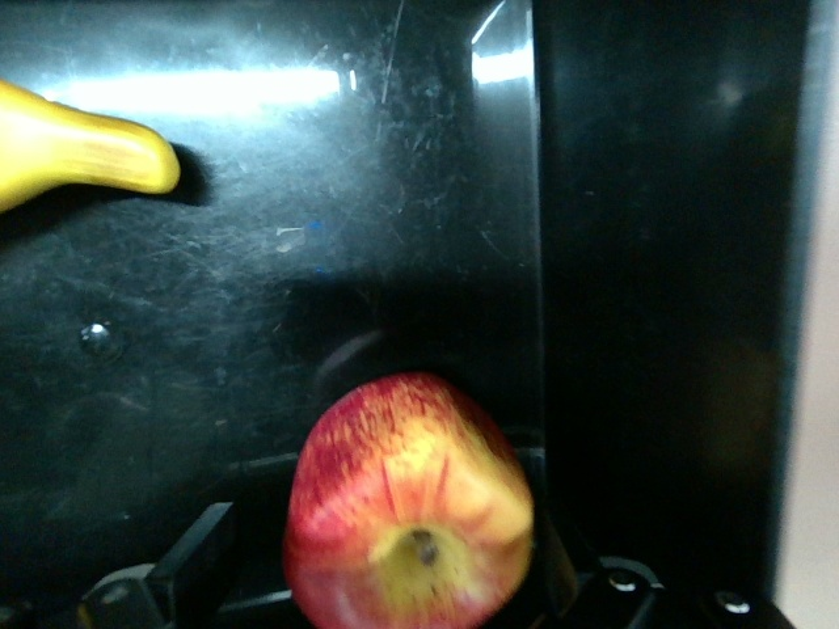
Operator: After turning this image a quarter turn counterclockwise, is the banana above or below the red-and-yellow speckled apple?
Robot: Below
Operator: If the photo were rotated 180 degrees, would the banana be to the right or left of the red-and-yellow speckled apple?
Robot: Right
